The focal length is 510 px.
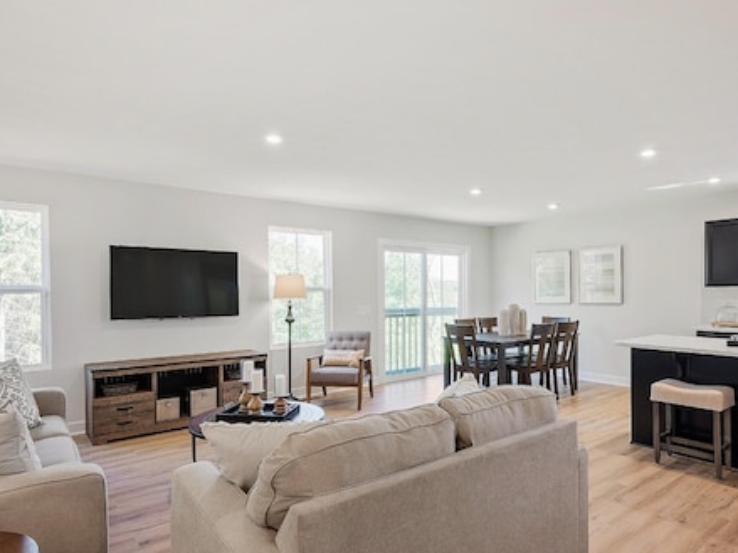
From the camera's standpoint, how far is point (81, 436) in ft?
15.4

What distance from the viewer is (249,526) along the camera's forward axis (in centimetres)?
149

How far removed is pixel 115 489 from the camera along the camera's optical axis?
3412mm

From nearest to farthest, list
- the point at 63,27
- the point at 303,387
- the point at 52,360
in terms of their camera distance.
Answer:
the point at 63,27, the point at 52,360, the point at 303,387

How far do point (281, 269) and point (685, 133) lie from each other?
4.31 m

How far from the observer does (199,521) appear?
168 cm

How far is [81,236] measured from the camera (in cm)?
485

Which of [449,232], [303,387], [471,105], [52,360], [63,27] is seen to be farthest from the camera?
[449,232]

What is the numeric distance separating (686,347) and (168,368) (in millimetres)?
4364

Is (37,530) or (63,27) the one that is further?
(63,27)

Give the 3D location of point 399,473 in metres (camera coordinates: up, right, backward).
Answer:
(-0.61, 0.10, -1.57)

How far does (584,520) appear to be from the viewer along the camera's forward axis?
6.94ft

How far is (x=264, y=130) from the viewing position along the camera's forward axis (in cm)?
349

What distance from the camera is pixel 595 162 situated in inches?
168

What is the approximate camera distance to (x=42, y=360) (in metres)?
4.66

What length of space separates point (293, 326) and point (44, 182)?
2881 millimetres

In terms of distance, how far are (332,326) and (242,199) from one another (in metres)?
1.89

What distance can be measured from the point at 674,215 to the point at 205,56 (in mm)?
5844

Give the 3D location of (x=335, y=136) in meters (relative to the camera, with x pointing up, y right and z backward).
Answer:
(0.97, -0.23, -3.62)

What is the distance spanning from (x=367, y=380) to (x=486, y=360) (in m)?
1.61

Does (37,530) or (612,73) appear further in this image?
(612,73)

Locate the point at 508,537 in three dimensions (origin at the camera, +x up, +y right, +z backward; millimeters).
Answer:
(-925, 497, -1772)

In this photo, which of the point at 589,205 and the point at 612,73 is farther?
the point at 589,205
